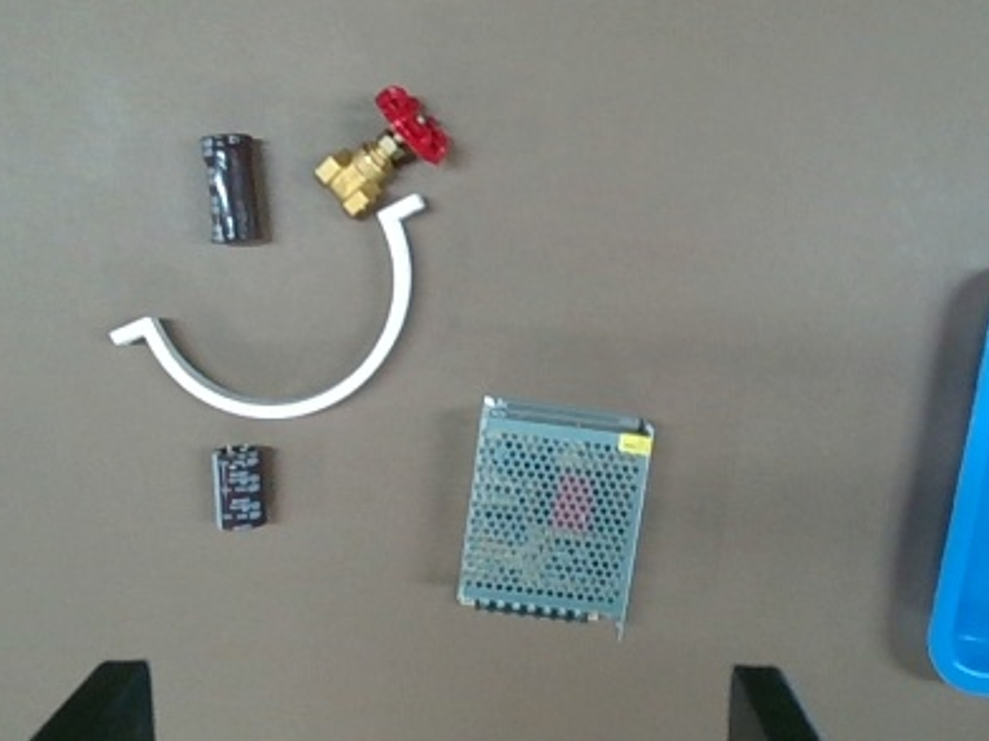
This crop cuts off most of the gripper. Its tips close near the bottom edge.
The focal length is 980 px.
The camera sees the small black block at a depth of 58.2 cm.
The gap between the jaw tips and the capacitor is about 44.9 cm.
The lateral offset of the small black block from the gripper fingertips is 14.5 cm to the left.
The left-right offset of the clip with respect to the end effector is 11.5 cm to the left.
